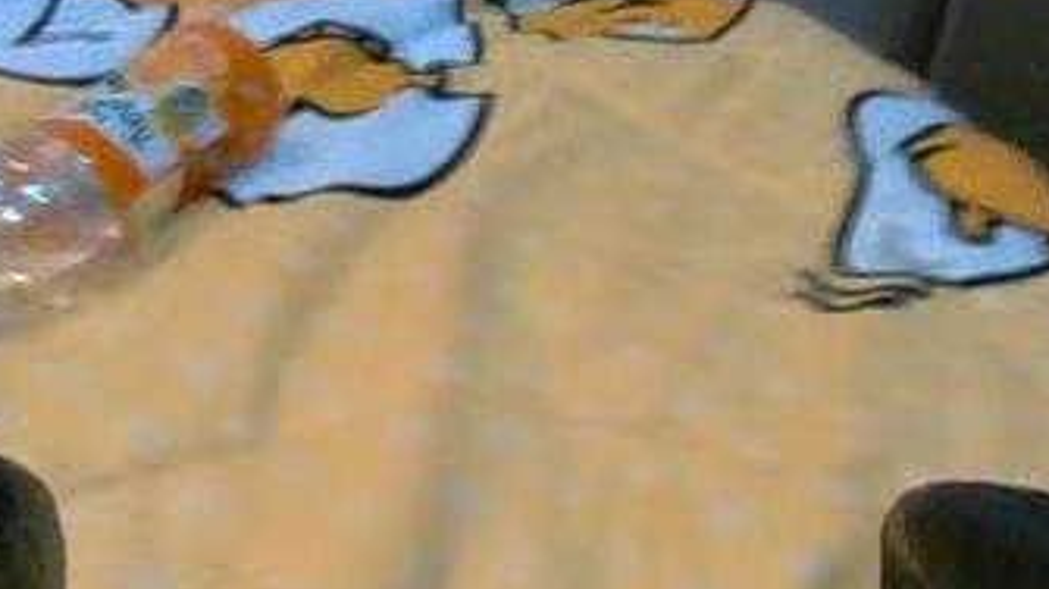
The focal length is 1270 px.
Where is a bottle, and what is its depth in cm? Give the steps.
Pixel: (26, 217)
Edge pixels: (12, 140), (94, 273)
Size in the image = sqrt((94 - 12)**2 + (273 - 140)**2) = 156 px
Physical size ~ 5.1 cm
Distance from the camera = focal length * physical size / size in the image = 1270 * 5.1 / 156 = 41.5 cm
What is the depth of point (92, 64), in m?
0.547
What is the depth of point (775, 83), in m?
0.557
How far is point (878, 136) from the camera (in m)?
0.510
